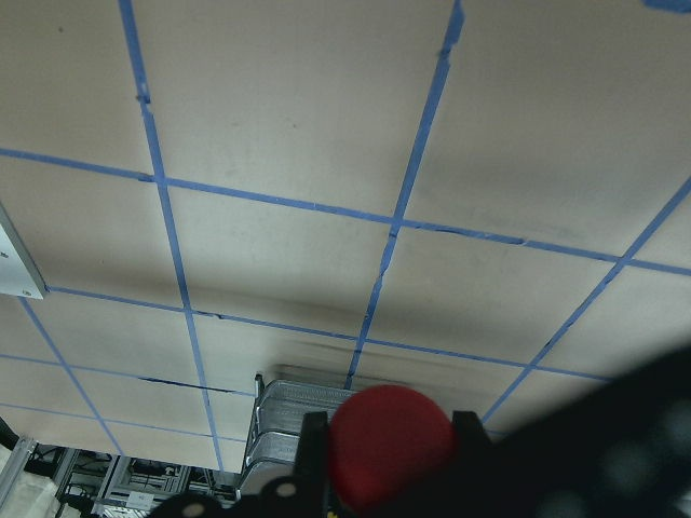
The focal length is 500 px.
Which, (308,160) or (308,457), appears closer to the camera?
(308,457)

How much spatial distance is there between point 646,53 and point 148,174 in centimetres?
43.6

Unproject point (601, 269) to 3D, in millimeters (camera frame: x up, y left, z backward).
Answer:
(-9, -269, -531)

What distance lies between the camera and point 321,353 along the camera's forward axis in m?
0.73

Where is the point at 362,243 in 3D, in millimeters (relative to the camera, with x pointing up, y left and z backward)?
(19, -15, -539)

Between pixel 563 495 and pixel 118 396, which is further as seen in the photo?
pixel 118 396

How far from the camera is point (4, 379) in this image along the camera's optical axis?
929mm

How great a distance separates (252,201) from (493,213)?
24.0cm

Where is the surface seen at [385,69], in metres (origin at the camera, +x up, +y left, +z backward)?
(0.147, -0.029, -0.385)

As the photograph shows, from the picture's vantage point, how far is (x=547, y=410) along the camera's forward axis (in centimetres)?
79.6

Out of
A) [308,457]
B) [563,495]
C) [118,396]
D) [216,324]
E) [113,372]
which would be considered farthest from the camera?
[118,396]

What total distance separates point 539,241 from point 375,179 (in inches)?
7.18

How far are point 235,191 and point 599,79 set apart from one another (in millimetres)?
332

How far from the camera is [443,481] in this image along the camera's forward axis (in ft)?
0.42

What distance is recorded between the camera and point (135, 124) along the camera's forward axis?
0.45 m

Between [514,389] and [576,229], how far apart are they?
34.4 centimetres

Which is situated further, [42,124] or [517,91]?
[42,124]

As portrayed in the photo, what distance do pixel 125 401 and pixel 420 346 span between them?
1.982 ft

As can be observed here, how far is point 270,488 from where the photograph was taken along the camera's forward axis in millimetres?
111

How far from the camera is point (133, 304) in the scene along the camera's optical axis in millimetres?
682

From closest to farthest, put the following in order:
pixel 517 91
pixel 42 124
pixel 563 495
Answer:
1. pixel 563 495
2. pixel 517 91
3. pixel 42 124

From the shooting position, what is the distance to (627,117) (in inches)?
15.50

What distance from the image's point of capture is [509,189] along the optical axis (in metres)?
0.46
